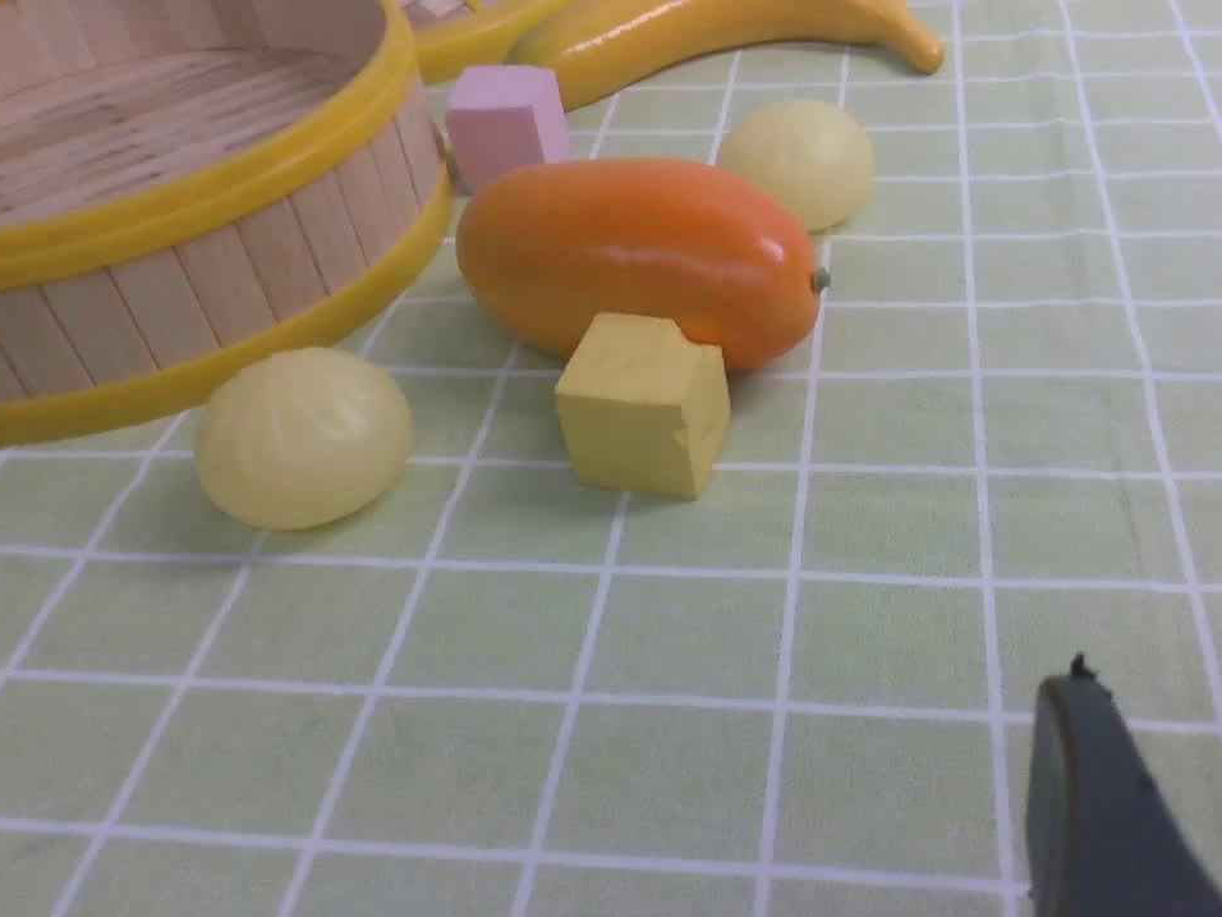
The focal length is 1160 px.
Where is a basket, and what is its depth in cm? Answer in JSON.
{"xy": [168, 273], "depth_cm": 33.3}
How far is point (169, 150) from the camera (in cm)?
43.5
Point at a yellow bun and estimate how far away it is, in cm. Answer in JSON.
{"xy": [304, 443], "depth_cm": 29.2}
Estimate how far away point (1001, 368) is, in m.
0.34
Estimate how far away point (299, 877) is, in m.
0.24
